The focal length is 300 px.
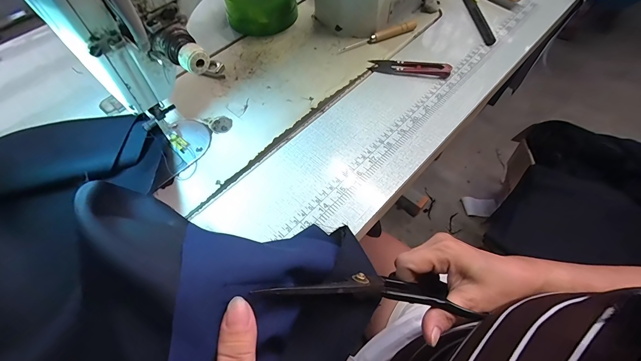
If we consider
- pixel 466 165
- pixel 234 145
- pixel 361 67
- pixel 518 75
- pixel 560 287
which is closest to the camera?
pixel 560 287

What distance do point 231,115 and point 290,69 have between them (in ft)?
0.334

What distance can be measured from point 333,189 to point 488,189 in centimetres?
106.1

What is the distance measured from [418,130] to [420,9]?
22.7 cm

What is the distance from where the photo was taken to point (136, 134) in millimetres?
316

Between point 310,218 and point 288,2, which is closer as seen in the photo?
point 310,218

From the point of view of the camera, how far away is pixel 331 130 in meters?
0.346

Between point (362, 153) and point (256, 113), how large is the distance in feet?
0.434

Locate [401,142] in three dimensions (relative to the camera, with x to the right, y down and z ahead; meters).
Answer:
(0.090, -0.042, 0.336)

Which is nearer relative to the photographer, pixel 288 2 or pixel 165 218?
pixel 165 218

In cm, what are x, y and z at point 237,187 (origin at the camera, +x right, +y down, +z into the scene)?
(-8.4, 0.7, 30.8)

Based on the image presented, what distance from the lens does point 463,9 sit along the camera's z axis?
0.446 m

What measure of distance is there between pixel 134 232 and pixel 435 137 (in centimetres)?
30.0

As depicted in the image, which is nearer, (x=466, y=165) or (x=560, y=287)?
(x=560, y=287)

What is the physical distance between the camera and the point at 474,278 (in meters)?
0.257

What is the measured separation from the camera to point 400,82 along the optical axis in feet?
1.244

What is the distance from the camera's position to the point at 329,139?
34.0 centimetres

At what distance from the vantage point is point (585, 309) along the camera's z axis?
20.2 cm

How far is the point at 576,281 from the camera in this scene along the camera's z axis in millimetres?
267

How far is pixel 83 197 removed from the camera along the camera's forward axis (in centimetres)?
18.8

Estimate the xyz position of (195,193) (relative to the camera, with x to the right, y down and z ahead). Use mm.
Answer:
(-126, 13, 306)

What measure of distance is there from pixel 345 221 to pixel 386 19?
11.54 inches

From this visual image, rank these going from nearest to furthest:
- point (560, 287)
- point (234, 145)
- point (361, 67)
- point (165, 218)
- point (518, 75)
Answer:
point (165, 218), point (560, 287), point (234, 145), point (361, 67), point (518, 75)
